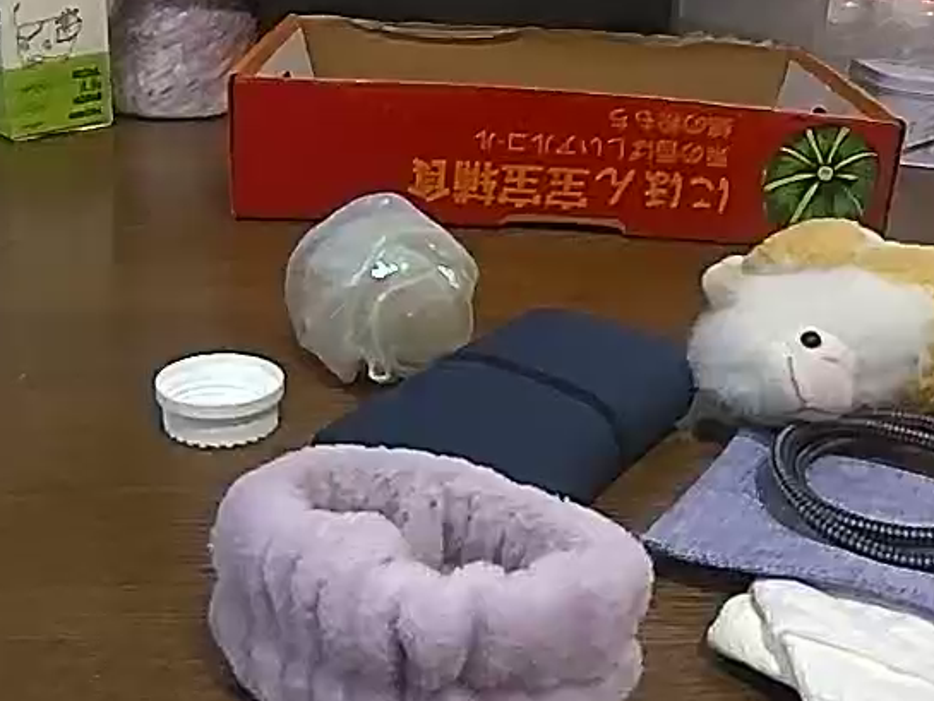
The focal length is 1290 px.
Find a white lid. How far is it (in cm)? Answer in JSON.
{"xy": [215, 395], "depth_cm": 39.8}
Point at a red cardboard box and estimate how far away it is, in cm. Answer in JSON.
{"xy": [701, 139], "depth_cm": 60.3}
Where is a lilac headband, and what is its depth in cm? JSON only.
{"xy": [434, 619], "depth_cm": 24.2}
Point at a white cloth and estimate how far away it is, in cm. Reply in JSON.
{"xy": [892, 681], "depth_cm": 29.0}
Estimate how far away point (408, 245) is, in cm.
42.3
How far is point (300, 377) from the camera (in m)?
0.451
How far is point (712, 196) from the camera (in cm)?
61.8
